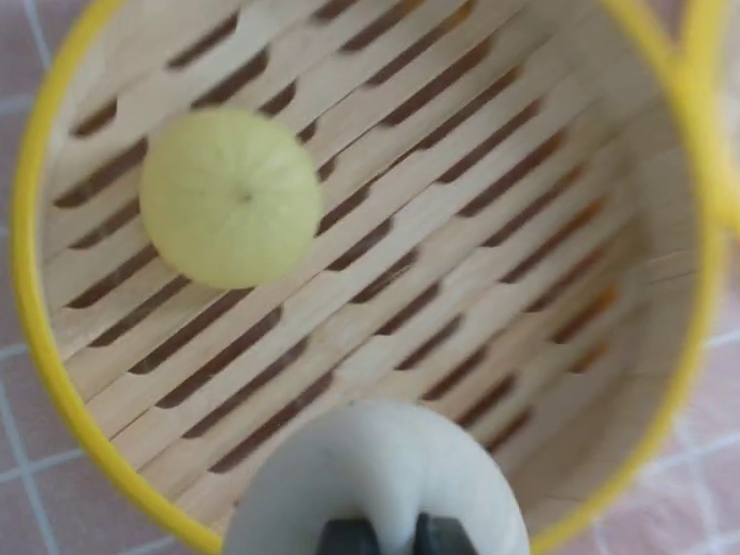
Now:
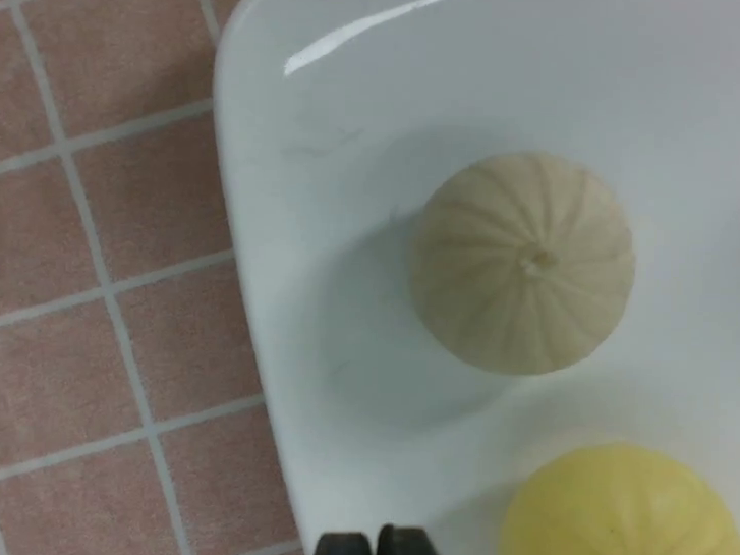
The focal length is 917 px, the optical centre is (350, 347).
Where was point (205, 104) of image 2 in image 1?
out of view
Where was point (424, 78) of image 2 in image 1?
out of view
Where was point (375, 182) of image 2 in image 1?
out of view
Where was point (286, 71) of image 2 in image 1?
out of view
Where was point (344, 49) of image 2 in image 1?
out of view
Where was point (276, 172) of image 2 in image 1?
out of view
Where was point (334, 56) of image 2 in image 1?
out of view
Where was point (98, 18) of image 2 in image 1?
out of view
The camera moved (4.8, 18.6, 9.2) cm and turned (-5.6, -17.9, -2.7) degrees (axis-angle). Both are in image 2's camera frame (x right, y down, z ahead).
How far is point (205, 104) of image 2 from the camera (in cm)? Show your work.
In image 1: out of view, so can't triangulate
Depth by eye ≈ 24.2 cm
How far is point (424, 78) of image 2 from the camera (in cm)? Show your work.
In image 1: out of view, so can't triangulate
Depth by eye ≈ 22.8 cm
